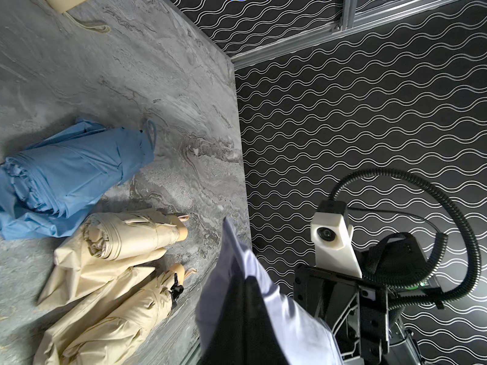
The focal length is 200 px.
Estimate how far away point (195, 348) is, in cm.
45.2
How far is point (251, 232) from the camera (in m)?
0.84
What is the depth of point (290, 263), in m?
0.78
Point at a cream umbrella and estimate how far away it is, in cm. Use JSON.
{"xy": [106, 344], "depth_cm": 23.5}
